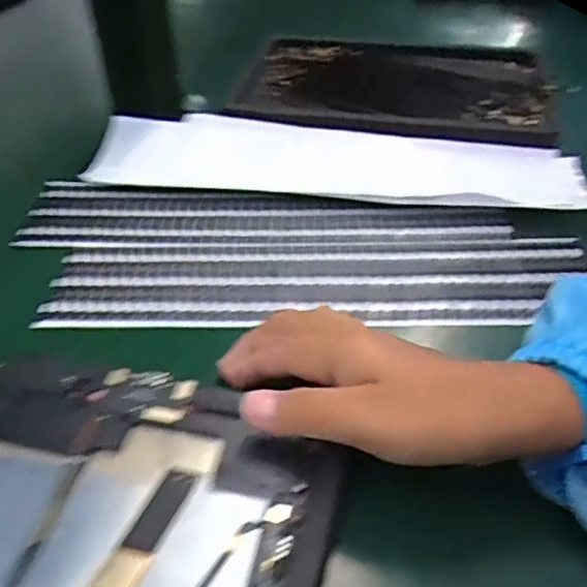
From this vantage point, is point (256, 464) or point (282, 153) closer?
point (256, 464)

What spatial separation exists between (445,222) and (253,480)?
0.219 m

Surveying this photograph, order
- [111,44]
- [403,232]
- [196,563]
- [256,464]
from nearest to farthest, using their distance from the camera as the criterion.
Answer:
[196,563] < [256,464] < [403,232] < [111,44]

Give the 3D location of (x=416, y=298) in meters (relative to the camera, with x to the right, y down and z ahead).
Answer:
(0.069, 0.003, 0.341)

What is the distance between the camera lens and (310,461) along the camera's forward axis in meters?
0.238

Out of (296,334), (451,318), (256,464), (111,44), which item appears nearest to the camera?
(256,464)

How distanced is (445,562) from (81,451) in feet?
0.485

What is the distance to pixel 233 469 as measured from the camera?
237mm

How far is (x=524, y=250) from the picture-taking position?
367 mm

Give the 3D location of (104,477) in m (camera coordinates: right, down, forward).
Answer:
(-0.071, 0.070, 0.232)

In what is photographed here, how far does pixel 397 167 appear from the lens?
0.474 m

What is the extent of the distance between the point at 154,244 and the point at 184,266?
0.029 m

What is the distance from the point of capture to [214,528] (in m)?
0.219

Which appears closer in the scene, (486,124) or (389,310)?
(389,310)

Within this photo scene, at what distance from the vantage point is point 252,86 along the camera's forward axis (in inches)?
19.17

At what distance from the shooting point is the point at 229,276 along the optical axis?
0.353m

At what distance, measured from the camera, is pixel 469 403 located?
219 mm

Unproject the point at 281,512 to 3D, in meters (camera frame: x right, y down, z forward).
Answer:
(-0.004, 0.079, 0.222)

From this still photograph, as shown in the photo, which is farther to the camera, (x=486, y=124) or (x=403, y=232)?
(x=486, y=124)

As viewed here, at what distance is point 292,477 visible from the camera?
232mm

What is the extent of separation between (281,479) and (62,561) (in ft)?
0.267

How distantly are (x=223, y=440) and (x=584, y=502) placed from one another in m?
0.140

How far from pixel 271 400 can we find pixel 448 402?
0.065 meters
